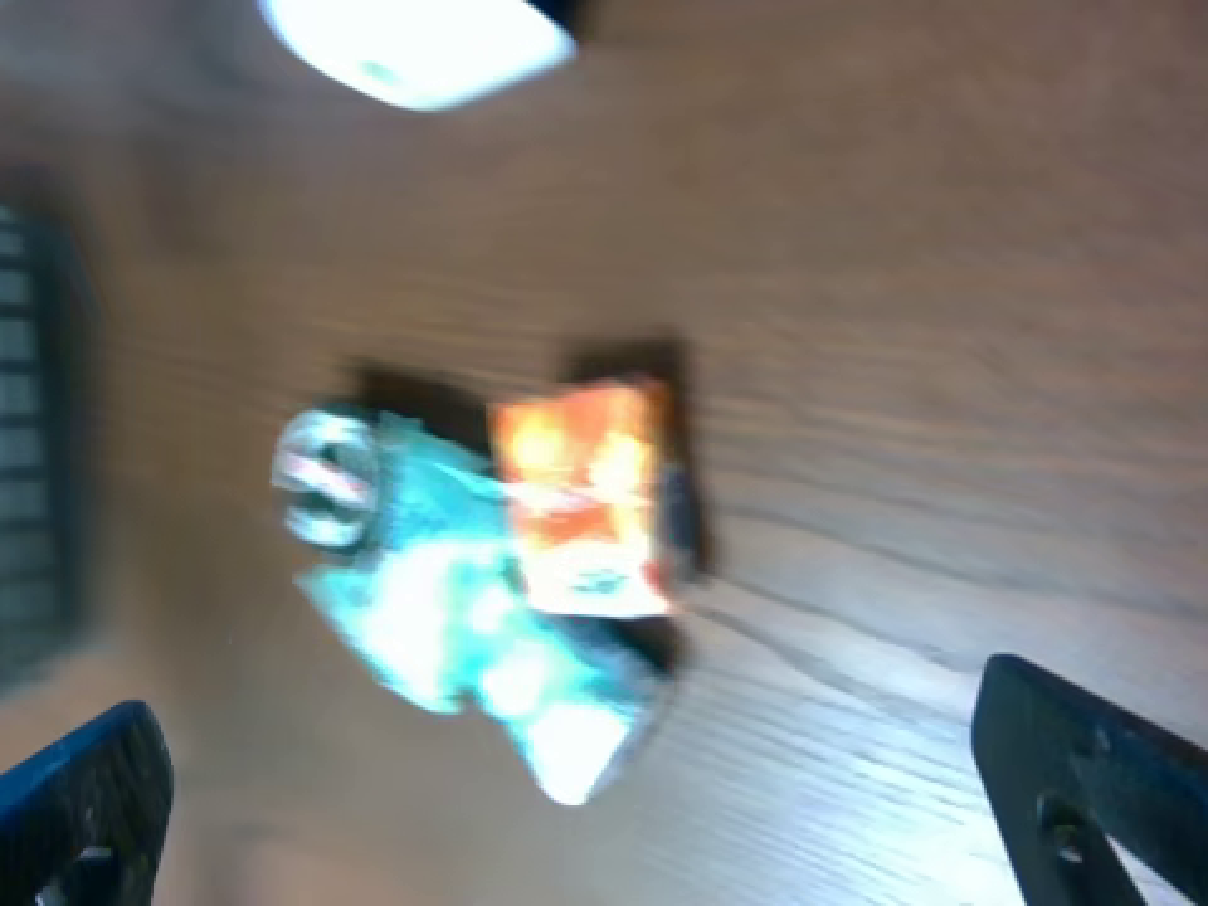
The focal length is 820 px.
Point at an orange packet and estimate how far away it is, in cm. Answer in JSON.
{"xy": [572, 439], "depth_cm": 26.2}
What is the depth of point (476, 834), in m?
0.364
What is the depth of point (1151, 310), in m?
0.185
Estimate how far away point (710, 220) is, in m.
0.254
